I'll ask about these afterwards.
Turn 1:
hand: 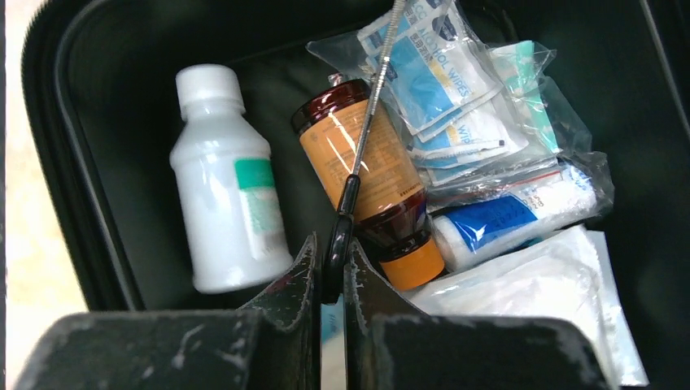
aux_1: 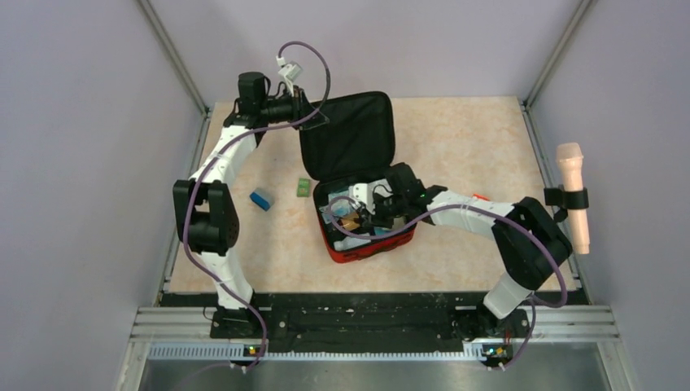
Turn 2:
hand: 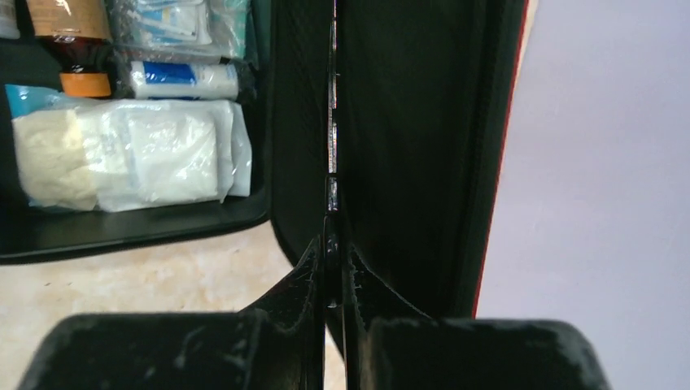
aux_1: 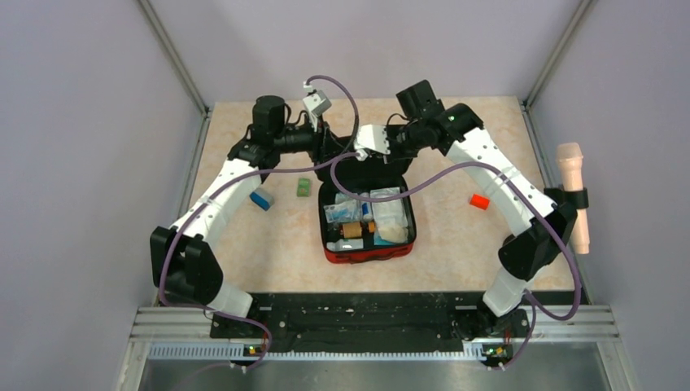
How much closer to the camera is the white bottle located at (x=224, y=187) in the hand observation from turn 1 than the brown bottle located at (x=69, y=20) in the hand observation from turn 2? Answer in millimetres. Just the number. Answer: 83
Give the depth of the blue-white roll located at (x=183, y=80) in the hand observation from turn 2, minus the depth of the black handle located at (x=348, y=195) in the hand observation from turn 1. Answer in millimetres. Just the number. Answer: 153
